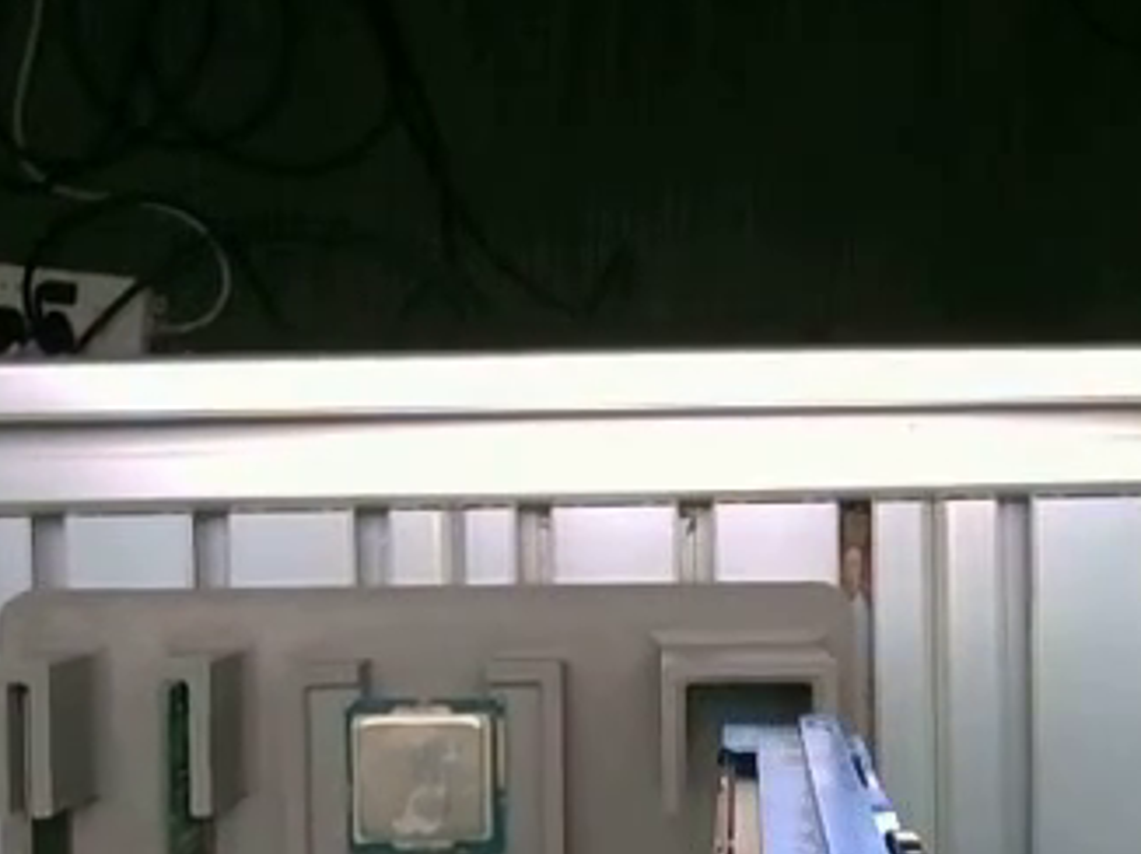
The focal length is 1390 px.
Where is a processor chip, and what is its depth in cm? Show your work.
Pixel: (421, 754)
Edges: (351, 778), (502, 778)
Span in the image = 502 - 351 = 151 px
Actual span: about 3.5 cm
Depth = focal length * actual span / span in the image = 1390 * 3.5 / 151 = 32.2 cm
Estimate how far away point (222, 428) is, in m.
0.339
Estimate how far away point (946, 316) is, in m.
1.184
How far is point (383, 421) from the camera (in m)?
0.341
